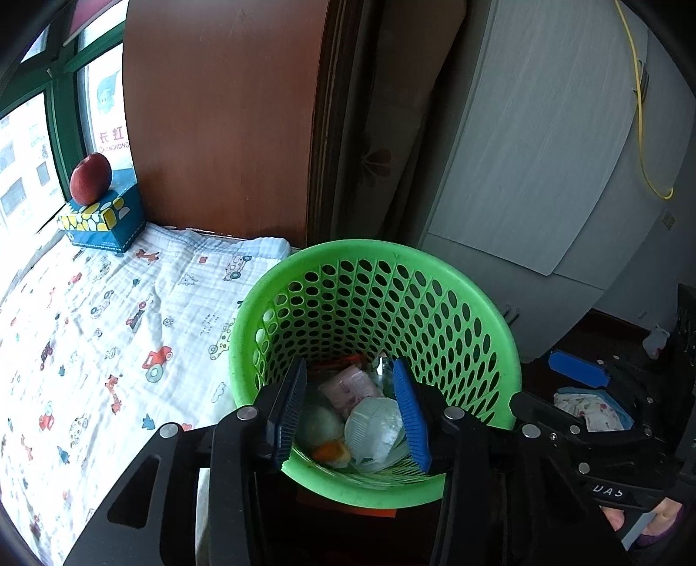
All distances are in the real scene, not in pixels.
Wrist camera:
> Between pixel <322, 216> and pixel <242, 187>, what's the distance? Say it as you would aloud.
eleven centimetres
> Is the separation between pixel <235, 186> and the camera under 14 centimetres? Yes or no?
no
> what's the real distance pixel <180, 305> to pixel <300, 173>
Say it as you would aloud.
twenty-one centimetres
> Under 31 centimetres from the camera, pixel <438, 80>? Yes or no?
no
